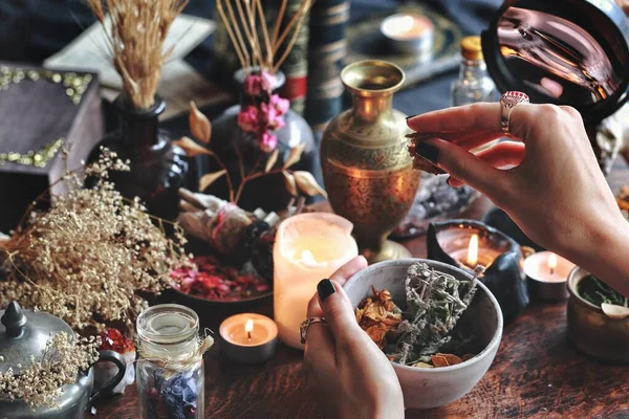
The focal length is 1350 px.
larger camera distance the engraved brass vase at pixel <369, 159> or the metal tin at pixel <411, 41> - the metal tin
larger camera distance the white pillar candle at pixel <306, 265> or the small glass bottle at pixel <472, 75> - the small glass bottle
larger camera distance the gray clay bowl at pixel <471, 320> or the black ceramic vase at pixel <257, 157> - the black ceramic vase
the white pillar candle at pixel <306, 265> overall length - 96 mm
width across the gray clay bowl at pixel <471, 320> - 98 mm
